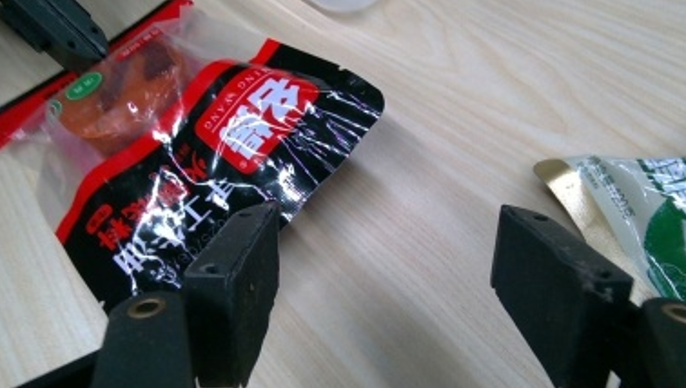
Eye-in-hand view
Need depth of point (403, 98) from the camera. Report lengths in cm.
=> ~18.4 centimeters
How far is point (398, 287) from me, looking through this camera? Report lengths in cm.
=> ~14.4 centimeters
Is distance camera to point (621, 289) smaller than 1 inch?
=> Nope
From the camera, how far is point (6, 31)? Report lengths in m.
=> ~0.237 meters
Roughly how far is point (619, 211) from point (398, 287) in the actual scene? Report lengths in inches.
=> ~3.1 inches
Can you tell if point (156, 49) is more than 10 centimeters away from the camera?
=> Yep
